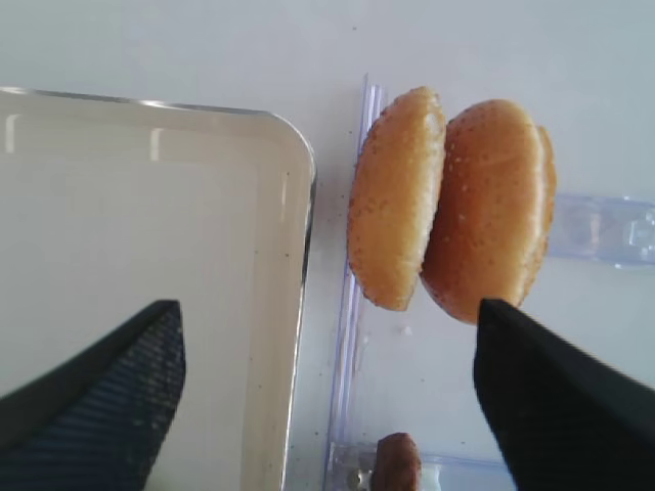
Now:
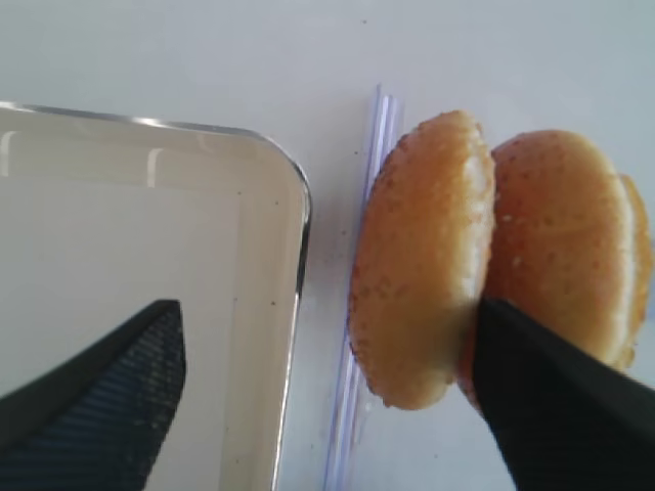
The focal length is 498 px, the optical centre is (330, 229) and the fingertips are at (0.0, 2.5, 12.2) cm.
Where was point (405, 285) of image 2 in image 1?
[386, 201]
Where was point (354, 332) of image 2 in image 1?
[351, 248]
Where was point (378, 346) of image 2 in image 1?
[368, 251]
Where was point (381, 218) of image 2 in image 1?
[368, 160]
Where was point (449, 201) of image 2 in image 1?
[414, 142]
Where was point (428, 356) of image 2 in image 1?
[403, 250]
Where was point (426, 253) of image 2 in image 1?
[398, 177]
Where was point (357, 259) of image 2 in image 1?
[352, 195]
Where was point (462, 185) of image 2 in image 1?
[423, 132]
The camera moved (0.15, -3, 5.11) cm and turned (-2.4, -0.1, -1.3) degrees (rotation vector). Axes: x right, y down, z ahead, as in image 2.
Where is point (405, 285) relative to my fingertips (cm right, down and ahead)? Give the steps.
Same point in image 1: (386, 201)
Lens distortion: small
With the camera's turn undone = (386, 201) rotated by (2.4, 0.1, 1.3) degrees = (388, 181)
Shift in y = 181 − 285 = -104 px
Pixels from centre = 181 − 229 = -48 px
Depth = (focal length × move down − pixels from centre × move ahead) / shift = (498 × (-3) − (-48) × 5.11) / (-104) = (-1494 − (-245.28)) / (-104) = -1248.72 / (-104) = 12.0 cm
Right of the camera = (x − centre x) × depth / focal length = (405 − 330) × 12.0 / 498 = 1.8 cm
Down from the camera = (y − centre y) × depth / focal length = (285 − 229) × 12.0 / 498 = 1.3 cm
Offset = (right, down, depth) − fingertips = (1.8, 1.3, 12.0) − (0.0, 2.5, 12.2) = (1.8, -1.2, -0.2) cm
Between the fingers? maybe
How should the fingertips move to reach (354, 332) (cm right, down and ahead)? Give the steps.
Same point in image 1: (351, 248)
Lens distortion: small
With the camera's turn undone = (351, 248) rotated by (2.4, 0.1, 1.3) degrees = (352, 228)
Shift in y = 228 − 332 = -104 px
Pixels from centre = 228 − 229 = -1 px
Depth = (focal length × move down − pixels from centre × move ahead) / shift = (498 × (-3) − (-1) × 5.11) / (-104) = (-1494 − (-5.11)) / (-104) = -1488.89 / (-104) = 14.3 cm
Right of the camera = (x − centre x) × depth / focal length = (354 − 330) × 14.3 / 498 = 0.7 cm
Down from the camera = (y − centre y) × depth / focal length = (332 − 229) × 14.3 / 498 = 3.0 cm
Offset = (right, down, depth) − fingertips = (0.7, 3.0, 14.3) − (0.0, 2.5, 12.2) = (0.7, 0.5, 2.1) cm
Between the fingers? no
